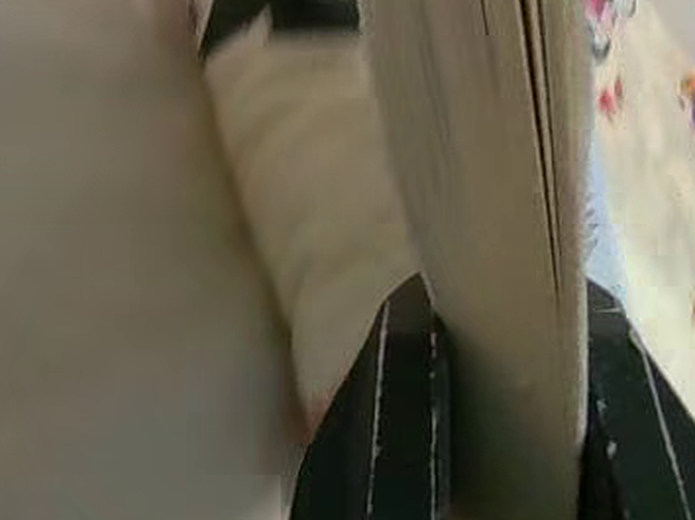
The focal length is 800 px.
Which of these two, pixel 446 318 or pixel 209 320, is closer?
pixel 446 318

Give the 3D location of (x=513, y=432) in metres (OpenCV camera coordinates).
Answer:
(0.016, 0.017, 0.078)

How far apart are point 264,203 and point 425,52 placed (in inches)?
8.94

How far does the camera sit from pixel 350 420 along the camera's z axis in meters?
0.074

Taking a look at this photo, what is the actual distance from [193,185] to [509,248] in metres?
0.237

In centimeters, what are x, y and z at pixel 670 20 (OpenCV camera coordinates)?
(34.9, -25.9, 81.4)

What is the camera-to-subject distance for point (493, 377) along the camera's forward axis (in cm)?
7.7

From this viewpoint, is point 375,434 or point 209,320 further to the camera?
point 209,320

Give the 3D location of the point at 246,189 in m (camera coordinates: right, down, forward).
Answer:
(-0.037, -0.027, 0.303)

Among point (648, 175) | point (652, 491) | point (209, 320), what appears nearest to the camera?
point (652, 491)

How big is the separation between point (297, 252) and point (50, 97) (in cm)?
9.6

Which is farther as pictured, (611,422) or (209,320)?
(209,320)

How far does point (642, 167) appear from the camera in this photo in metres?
0.634

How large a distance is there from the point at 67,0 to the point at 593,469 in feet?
0.941

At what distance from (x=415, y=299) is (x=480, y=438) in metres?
0.016

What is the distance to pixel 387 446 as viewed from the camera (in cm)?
7.1

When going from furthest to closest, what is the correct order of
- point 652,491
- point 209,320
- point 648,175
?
point 648,175 → point 209,320 → point 652,491

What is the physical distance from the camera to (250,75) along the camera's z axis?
0.304 metres

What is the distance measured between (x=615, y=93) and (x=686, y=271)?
19.8cm

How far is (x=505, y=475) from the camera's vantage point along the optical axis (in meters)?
0.080

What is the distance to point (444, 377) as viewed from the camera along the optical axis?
0.247ft

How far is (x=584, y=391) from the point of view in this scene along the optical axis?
7.3 cm

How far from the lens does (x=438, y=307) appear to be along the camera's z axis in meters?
0.081
